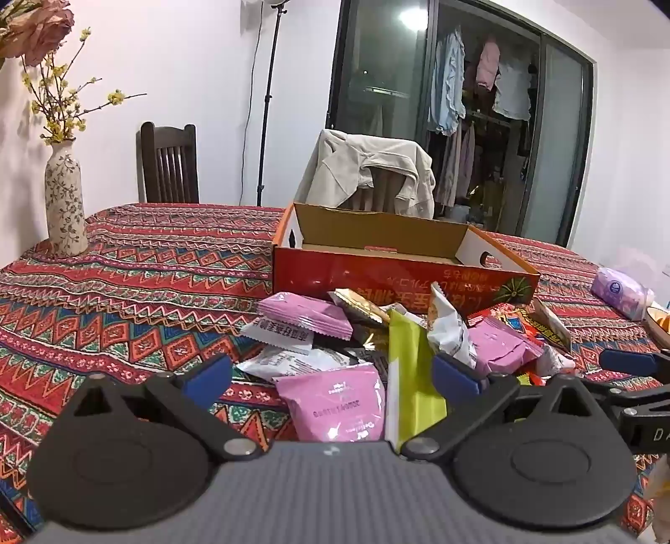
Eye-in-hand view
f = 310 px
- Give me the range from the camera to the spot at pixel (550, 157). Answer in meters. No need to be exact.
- 2.04 meters
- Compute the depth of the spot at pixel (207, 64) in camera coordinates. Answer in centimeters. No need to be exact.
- 107 centimeters
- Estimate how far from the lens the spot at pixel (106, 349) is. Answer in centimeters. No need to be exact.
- 22 centimeters
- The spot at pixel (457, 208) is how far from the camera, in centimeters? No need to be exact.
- 365 centimeters
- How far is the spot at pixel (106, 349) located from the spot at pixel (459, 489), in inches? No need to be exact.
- 11 inches
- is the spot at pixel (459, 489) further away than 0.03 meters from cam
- Yes
